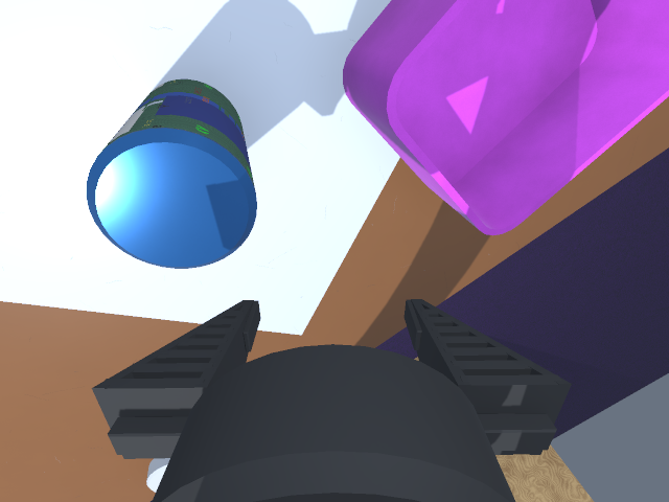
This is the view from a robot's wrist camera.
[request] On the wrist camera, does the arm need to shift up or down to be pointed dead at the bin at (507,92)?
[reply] up
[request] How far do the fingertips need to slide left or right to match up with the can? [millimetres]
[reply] left 62 mm
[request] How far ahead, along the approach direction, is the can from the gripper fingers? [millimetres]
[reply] ~10 mm
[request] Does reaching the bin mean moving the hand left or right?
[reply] right
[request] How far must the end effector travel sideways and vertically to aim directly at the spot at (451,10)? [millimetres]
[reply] right 58 mm and up 121 mm
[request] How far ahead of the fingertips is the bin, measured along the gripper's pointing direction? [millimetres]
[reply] ~189 mm
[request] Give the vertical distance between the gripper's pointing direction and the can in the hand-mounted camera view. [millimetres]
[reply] up 56 mm
